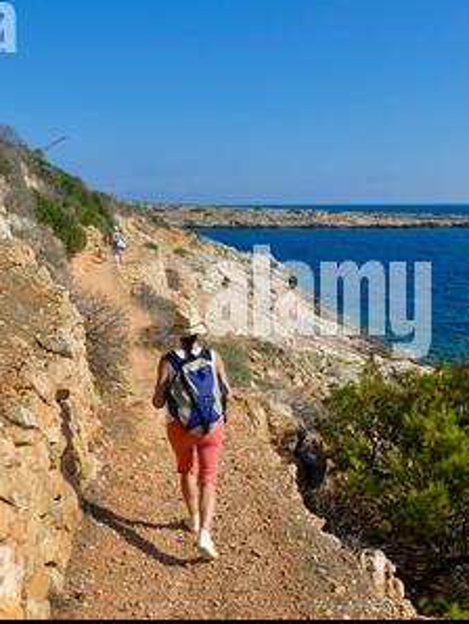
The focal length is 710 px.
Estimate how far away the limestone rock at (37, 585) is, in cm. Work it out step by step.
Edges: (40, 567), (40, 598)
Physical size ≈ 25.0 cm
Size in pixels = 598 - 567 = 31 px
Depth = focal length * physical size / size in pixels = 710 * 25.0 / 31 = 572.6 cm
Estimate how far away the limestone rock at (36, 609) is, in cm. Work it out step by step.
Edges: (23, 609), (51, 609)
Physical size ≈ 21.5 cm
Size in pixels = 51 - 23 = 28 px
Depth = focal length * physical size / size in pixels = 710 * 21.5 / 28 = 545.2 cm
